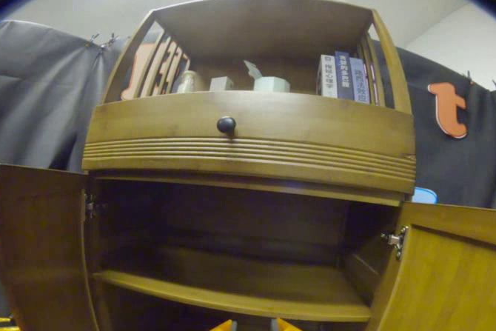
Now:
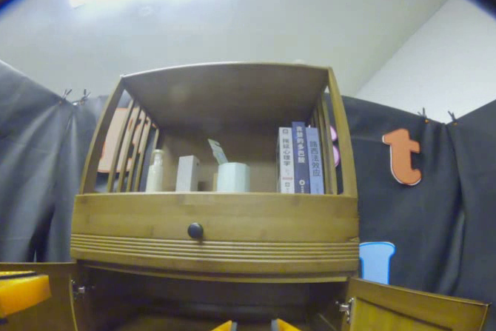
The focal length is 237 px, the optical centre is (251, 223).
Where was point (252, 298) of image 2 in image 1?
[284, 233]
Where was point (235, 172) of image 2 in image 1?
[274, 84]
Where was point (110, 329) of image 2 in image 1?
[122, 260]
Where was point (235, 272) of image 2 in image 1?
[270, 176]
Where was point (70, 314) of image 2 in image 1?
[72, 233]
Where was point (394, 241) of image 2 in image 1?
[437, 190]
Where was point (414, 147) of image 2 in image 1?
[460, 103]
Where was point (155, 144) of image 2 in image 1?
[186, 71]
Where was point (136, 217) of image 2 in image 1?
[158, 117]
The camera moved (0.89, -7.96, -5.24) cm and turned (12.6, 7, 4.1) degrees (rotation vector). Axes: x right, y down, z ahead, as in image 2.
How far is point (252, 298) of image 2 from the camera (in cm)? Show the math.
Match in image 1: (284, 233)
Lens distortion: too large to triangulate
Depth by eye: about 64.4 cm
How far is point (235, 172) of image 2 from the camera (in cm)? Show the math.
Match in image 1: (274, 84)
Lens distortion: too large to triangulate
Depth by eye: about 48.9 cm
